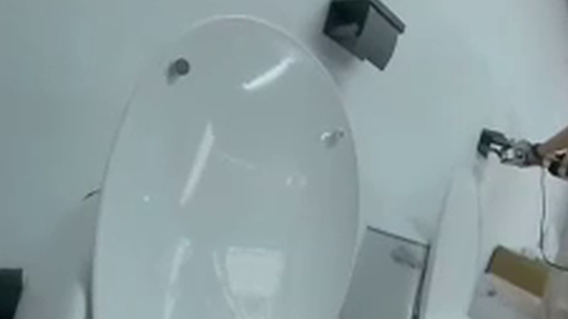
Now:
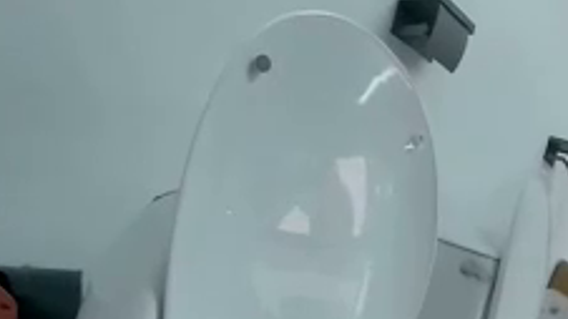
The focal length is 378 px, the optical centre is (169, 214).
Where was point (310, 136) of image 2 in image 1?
[230, 134]
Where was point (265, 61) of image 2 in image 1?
[183, 65]
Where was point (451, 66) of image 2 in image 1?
[380, 64]
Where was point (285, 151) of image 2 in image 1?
[205, 149]
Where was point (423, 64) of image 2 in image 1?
[354, 62]
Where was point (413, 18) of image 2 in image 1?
[344, 19]
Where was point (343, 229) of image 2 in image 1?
[266, 221]
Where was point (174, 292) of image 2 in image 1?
[100, 283]
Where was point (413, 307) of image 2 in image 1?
[339, 292]
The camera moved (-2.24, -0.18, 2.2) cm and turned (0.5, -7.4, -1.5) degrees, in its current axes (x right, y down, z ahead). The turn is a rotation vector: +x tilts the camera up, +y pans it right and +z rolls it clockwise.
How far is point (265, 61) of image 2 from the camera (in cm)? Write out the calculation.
Same point in image 1: (183, 65)
Lens distortion: too large to triangulate
Estimated depth ≈ 31.1 cm
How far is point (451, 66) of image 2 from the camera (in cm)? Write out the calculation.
Same point in image 1: (380, 64)
Lens distortion: too large to triangulate
Estimated depth ≈ 70.3 cm
